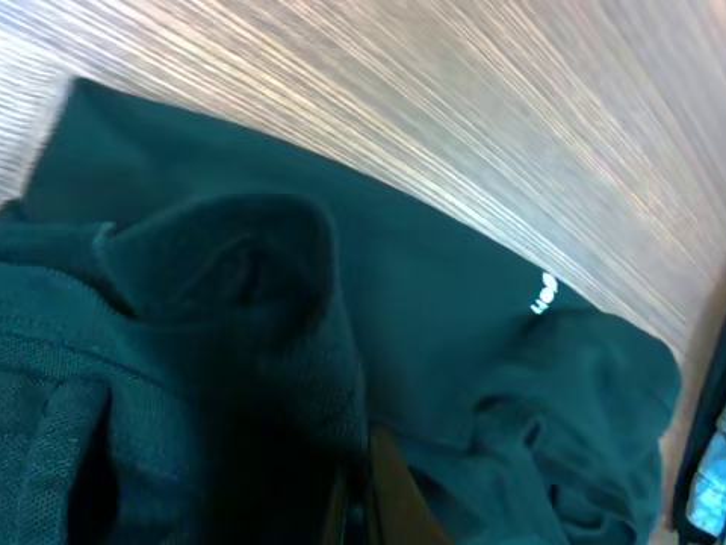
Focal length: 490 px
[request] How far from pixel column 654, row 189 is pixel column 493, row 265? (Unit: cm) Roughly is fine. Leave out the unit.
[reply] 18
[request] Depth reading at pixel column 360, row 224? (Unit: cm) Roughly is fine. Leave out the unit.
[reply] 21
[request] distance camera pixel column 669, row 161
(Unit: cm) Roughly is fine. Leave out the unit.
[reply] 36
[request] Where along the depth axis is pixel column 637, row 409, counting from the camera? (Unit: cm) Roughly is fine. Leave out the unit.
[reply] 29
